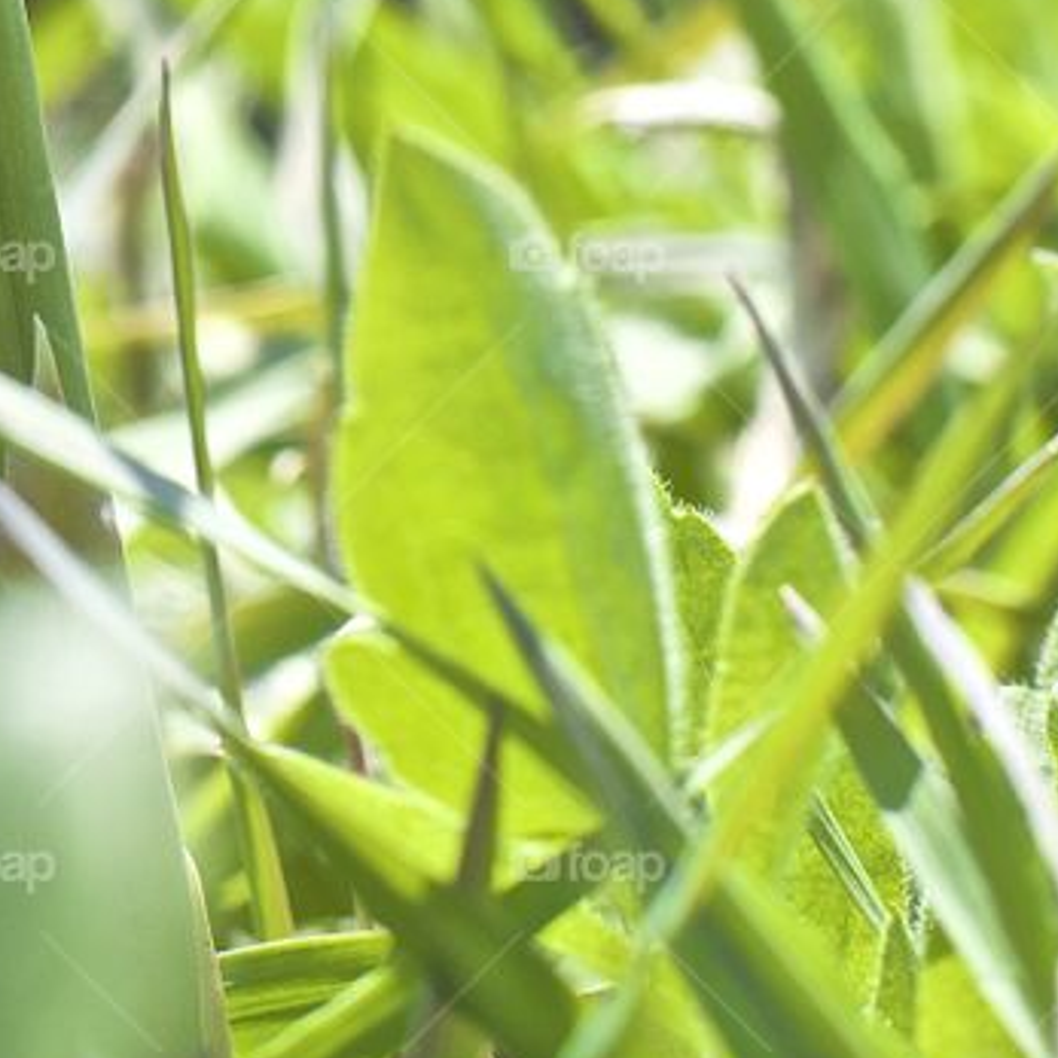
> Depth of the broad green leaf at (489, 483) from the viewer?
33 cm
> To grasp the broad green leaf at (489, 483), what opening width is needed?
2 cm
